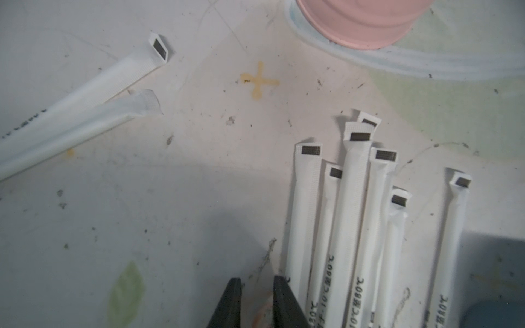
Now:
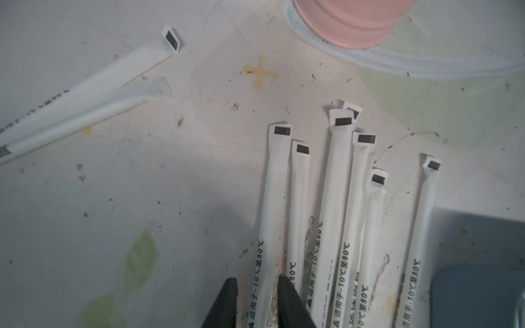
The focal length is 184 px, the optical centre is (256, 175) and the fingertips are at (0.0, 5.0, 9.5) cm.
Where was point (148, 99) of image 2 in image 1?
[134, 116]
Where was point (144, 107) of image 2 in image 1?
[130, 124]
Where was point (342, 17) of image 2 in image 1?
[353, 14]
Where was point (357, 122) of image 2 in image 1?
[374, 135]
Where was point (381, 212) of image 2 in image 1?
[401, 239]
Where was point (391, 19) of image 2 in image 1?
[410, 14]
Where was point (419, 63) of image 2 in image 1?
[443, 63]
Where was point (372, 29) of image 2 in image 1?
[388, 26]
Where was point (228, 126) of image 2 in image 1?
[223, 143]
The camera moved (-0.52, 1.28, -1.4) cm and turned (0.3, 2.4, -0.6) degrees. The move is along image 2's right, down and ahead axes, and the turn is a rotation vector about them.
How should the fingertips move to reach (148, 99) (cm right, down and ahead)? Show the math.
Match in image 1: (134, 116)
Lens distortion: small
Without the rotation = (134, 116) rotated by (-0.3, -2.4, 0.6) degrees = (123, 114)
Disparity in x = 123 - 148 = -25 px
Pixels from centre = 123 - 256 = -133 px
Depth = (focal length * move right - pixels from centre * move ahead) / disparity = (184 * (-0.52) - (-133) * (-1.4)) / (-25) = (-95.68 - 186.2) / (-25) = -281.88 / (-25) = 11.3 cm
Right of the camera: about -6.6 cm
Down from the camera: about -4.4 cm
From the fingertips = (right, down, depth) - fingertips = (-6.6, -4.4, 11.3) - (0.0, 5.0, 9.5) = (-6.6, -9.4, 1.8) cm
Between the fingers? no
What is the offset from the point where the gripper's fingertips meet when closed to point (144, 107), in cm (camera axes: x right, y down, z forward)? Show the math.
Match in image 1: (130, 124)
Lens distortion: small
Without the rotation = (130, 124) rotated by (-0.3, -2.4, 0.6) degrees = (119, 122)
Disparity in x = 119 - 144 = -25 px
Pixels from centre = 119 - 256 = -137 px
Depth = (focal length * move right - pixels from centre * move ahead) / disparity = (184 * (-0.52) - (-137) * (-1.4)) / (-25) = (-95.68 - 191.8) / (-25) = -287.48 / (-25) = 11.5 cm
Right of the camera: about -7.0 cm
Down from the camera: about -4.0 cm
From the fingertips = (right, down, depth) - fingertips = (-7.0, -4.0, 11.5) - (0.0, 5.0, 9.5) = (-7.0, -9.0, 2.0) cm
Between the fingers? no
